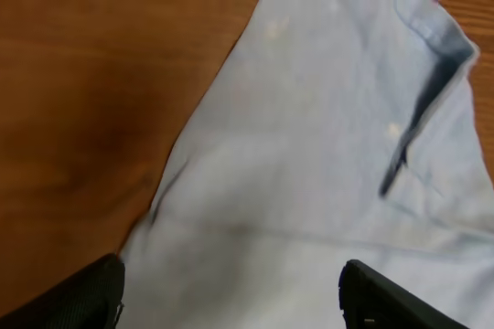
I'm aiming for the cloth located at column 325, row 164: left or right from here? Should be right.
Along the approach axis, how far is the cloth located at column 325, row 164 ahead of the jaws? It's 7.6 centimeters.
